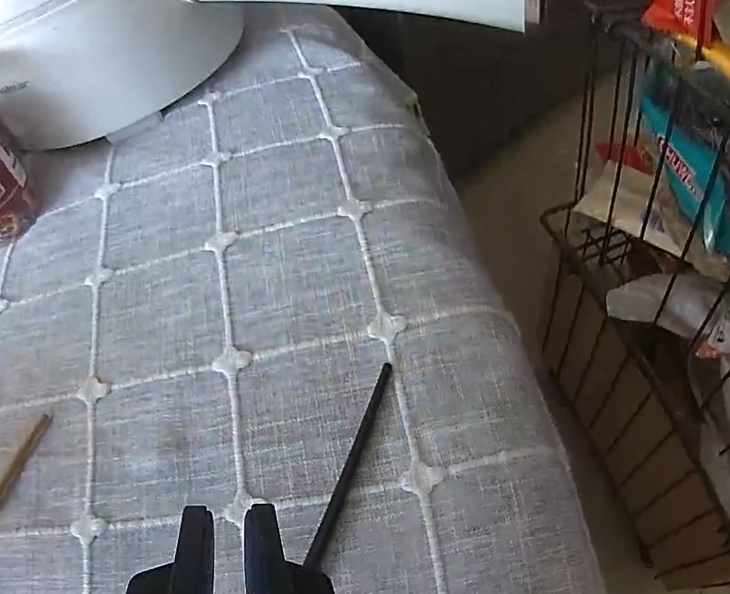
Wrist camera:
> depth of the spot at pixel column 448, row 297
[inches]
Maybe 10.0in.
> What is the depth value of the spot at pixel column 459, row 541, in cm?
The depth is 19.1cm.
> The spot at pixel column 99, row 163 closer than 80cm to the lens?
yes
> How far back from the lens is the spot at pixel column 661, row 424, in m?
Roughly 0.333m.
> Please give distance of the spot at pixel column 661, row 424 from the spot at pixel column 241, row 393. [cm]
27.2cm
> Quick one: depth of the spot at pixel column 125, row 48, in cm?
30.1cm, roughly.
